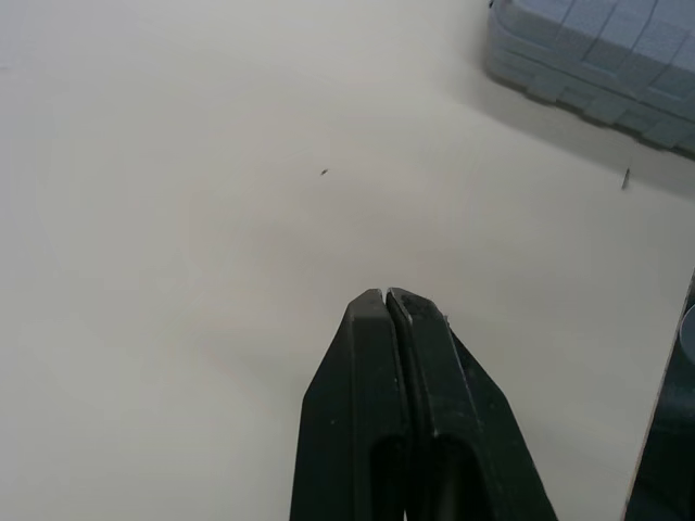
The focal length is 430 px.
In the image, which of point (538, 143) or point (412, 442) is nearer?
point (412, 442)

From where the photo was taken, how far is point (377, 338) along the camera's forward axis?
0.235 ft

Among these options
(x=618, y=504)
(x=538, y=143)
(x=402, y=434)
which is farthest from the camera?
(x=538, y=143)

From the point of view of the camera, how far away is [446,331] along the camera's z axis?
0.238 feet

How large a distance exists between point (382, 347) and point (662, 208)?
0.163 meters

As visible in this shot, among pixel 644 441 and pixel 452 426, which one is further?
pixel 644 441

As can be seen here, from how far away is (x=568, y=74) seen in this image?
0.555 ft

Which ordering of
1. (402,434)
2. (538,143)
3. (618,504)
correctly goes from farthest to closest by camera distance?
(538,143)
(618,504)
(402,434)

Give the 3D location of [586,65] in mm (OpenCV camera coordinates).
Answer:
(90, -75, 163)

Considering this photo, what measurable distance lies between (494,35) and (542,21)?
2.0 centimetres

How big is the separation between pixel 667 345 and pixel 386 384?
0.146m

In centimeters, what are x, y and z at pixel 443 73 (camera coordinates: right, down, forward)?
(4.0, -8.1, 18.4)

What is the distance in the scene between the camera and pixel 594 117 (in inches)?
7.12

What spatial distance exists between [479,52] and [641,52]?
6.1 centimetres

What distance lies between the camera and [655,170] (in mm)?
177

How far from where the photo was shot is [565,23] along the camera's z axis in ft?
0.501

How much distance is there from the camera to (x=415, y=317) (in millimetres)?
75

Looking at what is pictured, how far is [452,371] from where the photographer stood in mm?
65

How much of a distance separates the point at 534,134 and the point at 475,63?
4.0cm

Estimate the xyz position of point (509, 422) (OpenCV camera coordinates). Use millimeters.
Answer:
(23, 23, 61)

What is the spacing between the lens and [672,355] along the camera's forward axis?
0.515ft

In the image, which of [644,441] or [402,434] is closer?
[402,434]

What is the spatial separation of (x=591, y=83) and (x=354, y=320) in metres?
0.155
